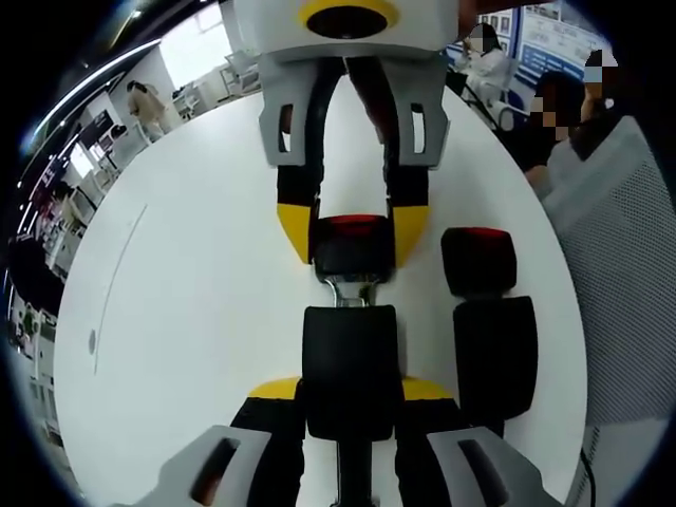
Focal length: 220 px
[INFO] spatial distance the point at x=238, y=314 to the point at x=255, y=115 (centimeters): 38.2
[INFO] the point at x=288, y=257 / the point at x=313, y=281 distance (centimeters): 3.0
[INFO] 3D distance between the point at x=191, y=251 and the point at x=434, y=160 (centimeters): 22.4
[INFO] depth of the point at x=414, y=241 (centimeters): 14.0
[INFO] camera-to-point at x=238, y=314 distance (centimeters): 15.3
